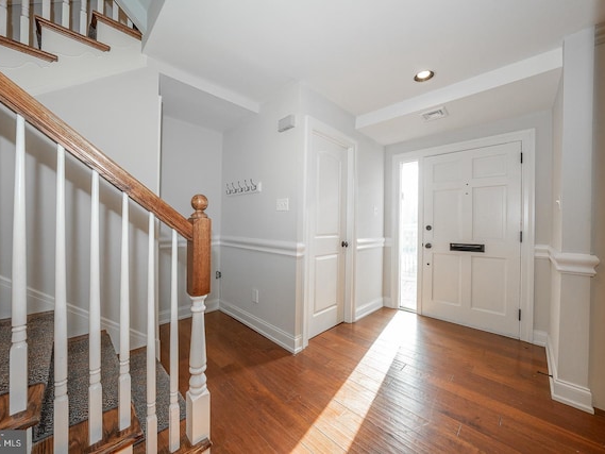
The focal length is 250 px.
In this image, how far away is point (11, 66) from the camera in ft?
4.74

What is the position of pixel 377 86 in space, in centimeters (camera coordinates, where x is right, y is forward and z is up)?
(68, 232, 128)

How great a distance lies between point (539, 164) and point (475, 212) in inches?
25.9

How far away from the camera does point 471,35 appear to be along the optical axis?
1.72 metres

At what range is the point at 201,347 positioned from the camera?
106cm

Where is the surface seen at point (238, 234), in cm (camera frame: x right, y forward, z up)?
(-76, 291, -9)

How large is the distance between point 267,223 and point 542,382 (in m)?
2.45

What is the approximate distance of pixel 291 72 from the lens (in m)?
2.14

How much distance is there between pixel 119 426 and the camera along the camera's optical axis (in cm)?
91

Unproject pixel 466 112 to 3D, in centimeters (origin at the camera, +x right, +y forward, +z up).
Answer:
(157, 249, 111)

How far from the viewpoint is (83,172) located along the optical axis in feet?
5.40

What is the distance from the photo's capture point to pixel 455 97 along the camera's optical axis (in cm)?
226

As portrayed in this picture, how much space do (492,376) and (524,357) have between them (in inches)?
21.5

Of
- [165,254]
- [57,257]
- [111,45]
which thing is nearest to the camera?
[57,257]

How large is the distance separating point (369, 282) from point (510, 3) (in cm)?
264

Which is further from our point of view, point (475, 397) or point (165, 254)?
point (165, 254)

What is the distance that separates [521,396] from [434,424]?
741mm

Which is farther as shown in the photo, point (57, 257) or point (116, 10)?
point (116, 10)

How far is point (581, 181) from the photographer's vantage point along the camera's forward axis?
5.37 feet

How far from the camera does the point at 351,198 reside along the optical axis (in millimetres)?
2851

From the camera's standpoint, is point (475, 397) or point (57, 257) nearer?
point (57, 257)

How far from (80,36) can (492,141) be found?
12.0 ft

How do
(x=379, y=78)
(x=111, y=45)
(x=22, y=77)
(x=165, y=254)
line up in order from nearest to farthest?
1. (x=22, y=77)
2. (x=111, y=45)
3. (x=379, y=78)
4. (x=165, y=254)
